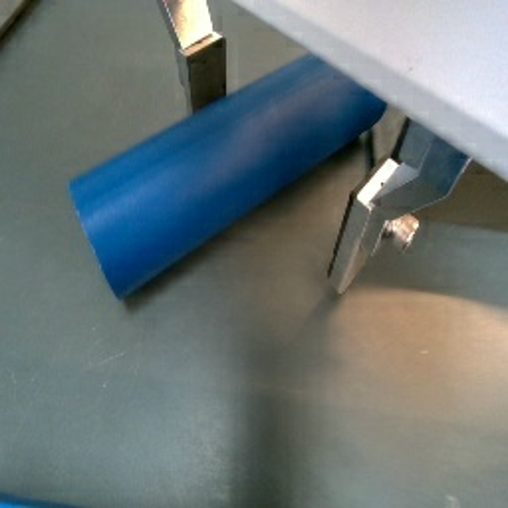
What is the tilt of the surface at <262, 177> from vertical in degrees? 15 degrees
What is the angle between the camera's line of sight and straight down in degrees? 34 degrees
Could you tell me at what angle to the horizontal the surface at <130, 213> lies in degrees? 39 degrees
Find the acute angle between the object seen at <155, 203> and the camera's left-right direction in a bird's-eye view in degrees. 33 degrees
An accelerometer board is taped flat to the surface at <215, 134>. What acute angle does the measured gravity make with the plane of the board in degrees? 78 degrees
